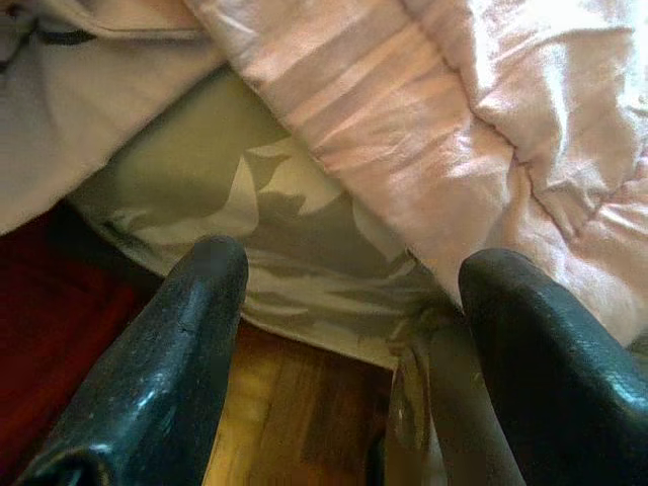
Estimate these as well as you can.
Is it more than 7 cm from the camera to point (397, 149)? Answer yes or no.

yes

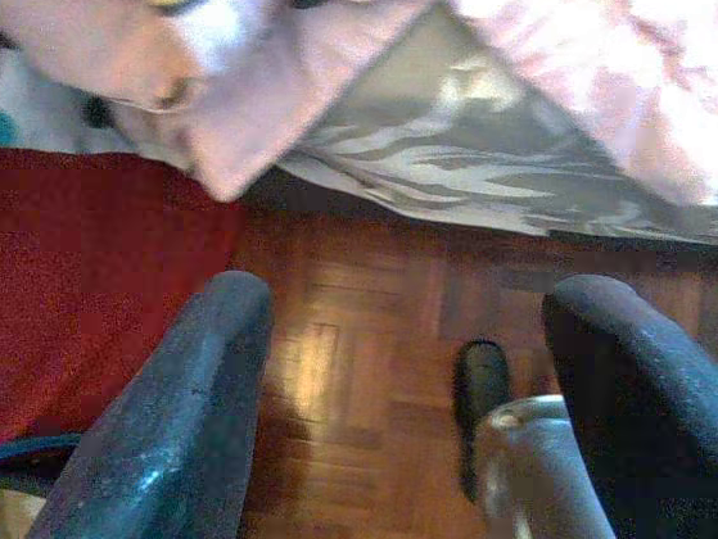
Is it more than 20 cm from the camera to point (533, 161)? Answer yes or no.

yes

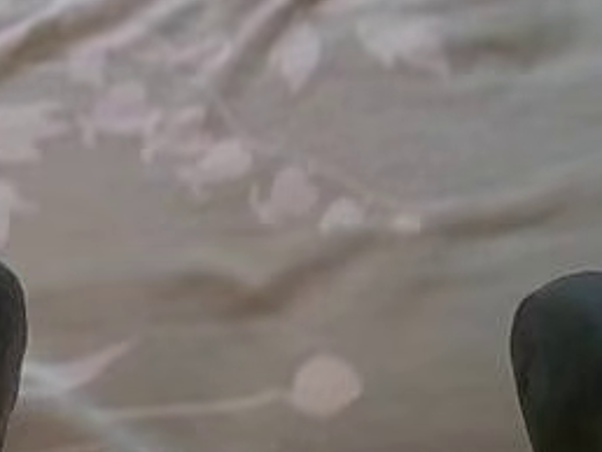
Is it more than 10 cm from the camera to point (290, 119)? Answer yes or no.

yes

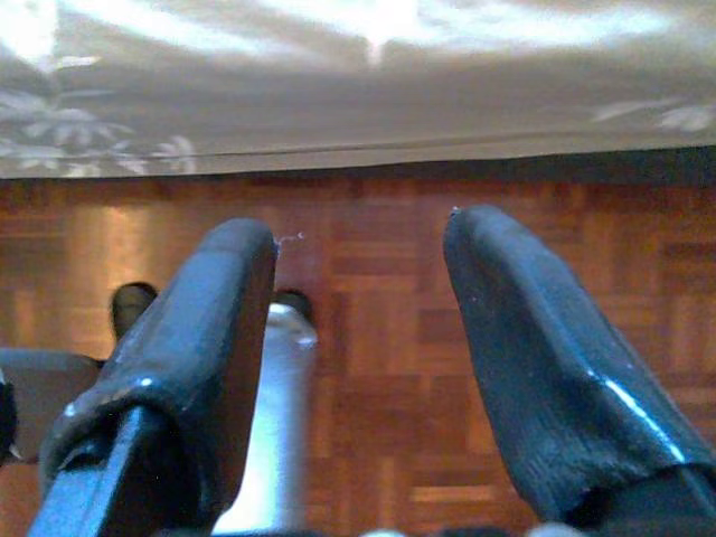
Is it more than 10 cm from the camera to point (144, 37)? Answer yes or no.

yes

